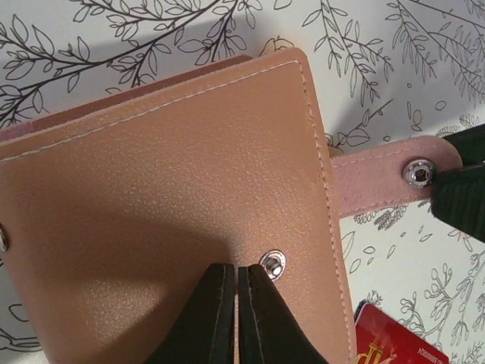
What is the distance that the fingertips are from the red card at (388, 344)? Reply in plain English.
From the end effector fingertips to the red card at (388, 344) it is 4.1in.
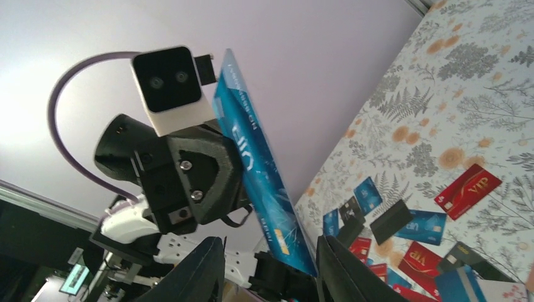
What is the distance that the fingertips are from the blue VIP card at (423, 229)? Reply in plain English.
From the end effector fingertips to the blue VIP card at (423, 229) it is 17.4in.
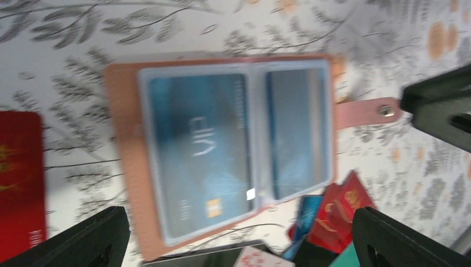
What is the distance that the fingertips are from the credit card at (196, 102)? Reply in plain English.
From the end effector fingertips to the credit card at (196, 102) it is 2.5in.
